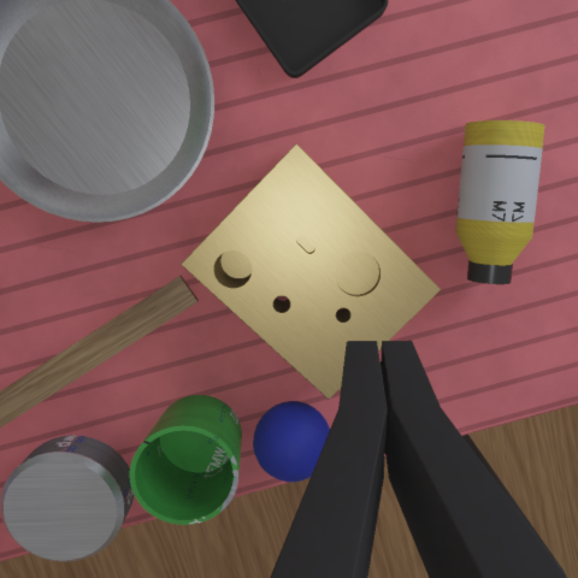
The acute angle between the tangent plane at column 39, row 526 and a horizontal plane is 0°.
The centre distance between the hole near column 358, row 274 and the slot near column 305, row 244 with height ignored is 40 mm.
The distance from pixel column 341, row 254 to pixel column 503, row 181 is 113 mm.
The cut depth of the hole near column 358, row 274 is 7 mm.
